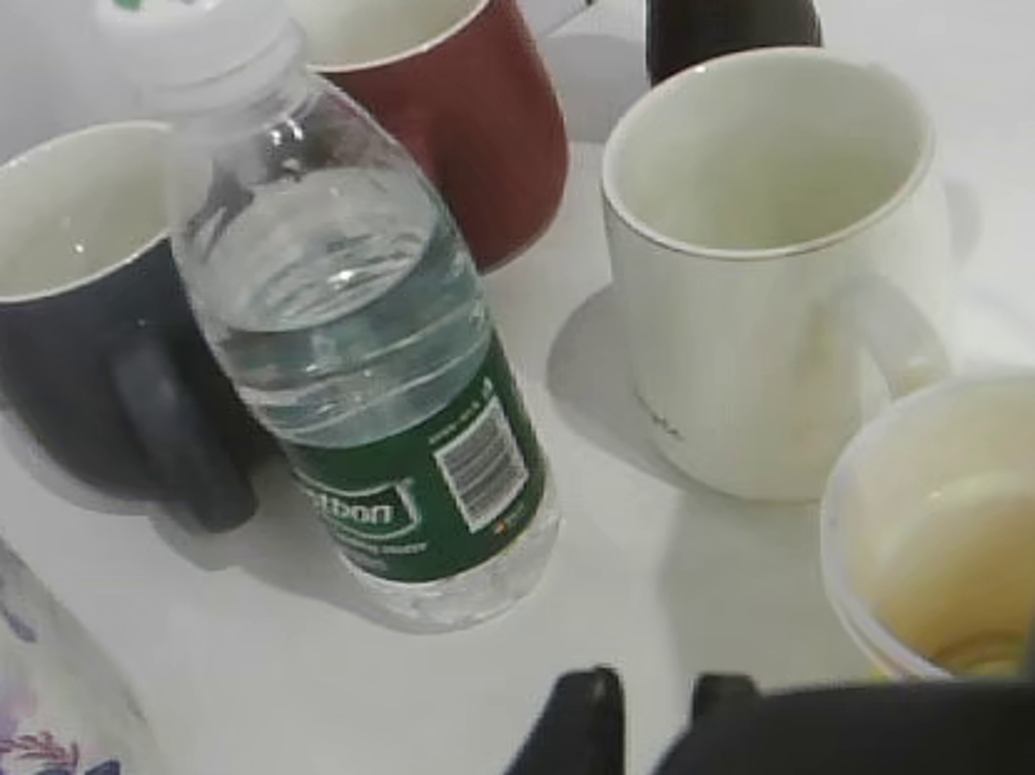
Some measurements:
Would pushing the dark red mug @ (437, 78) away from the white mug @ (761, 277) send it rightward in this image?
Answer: no
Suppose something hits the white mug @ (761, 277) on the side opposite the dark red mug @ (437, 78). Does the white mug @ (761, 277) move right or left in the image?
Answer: left
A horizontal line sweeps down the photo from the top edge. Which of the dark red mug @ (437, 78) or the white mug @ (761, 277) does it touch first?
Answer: the dark red mug
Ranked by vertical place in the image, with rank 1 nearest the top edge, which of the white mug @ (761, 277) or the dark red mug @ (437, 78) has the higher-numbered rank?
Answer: the white mug
